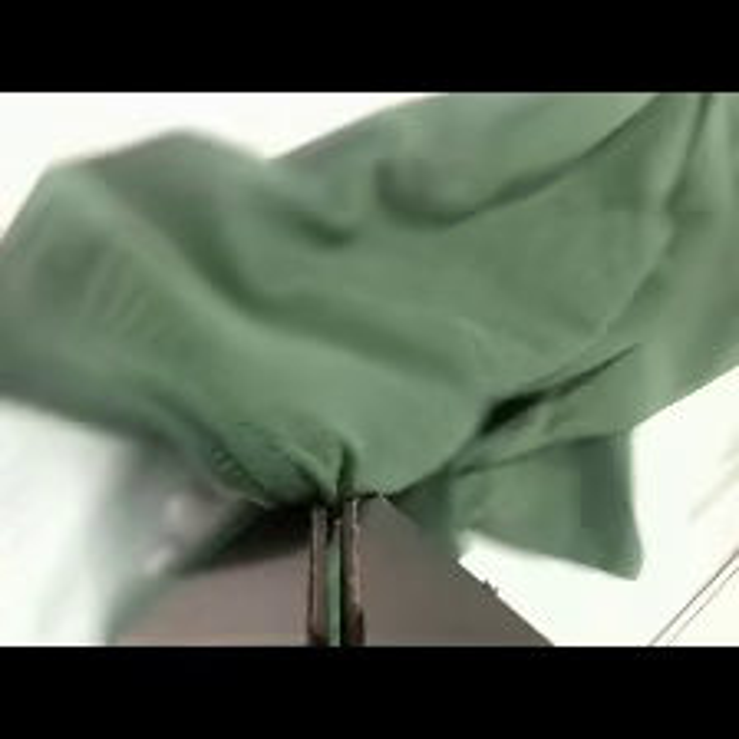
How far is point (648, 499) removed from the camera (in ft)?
1.628

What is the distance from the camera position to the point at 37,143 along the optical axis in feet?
0.762

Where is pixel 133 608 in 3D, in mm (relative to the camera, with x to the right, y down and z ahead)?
(-72, 78, 272)

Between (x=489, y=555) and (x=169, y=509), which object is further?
(x=489, y=555)

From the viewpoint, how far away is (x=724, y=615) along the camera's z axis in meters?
0.582

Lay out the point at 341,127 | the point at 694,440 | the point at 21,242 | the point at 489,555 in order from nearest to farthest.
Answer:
the point at 21,242, the point at 341,127, the point at 489,555, the point at 694,440

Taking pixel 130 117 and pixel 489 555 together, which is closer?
pixel 130 117

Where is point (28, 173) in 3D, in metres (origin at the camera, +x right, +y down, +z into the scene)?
(-0.093, -0.061, 0.232)

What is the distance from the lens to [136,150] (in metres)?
0.251

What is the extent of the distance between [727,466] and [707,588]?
0.088m

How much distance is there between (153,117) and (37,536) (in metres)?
0.138

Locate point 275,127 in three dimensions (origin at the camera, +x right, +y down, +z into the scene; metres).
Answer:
(-0.025, -0.093, 0.287)

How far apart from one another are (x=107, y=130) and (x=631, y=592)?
1.343 ft

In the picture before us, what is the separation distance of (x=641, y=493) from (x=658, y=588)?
0.072 metres

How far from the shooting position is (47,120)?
233 mm

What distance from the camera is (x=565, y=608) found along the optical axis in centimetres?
44.3

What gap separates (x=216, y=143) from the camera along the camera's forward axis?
269 mm

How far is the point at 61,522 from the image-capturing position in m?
0.253

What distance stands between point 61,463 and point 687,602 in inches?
17.93

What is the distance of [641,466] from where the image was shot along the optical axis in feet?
1.602

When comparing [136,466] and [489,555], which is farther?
[489,555]

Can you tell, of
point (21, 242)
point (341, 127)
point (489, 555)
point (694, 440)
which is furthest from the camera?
point (694, 440)

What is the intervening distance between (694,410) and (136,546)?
402 millimetres
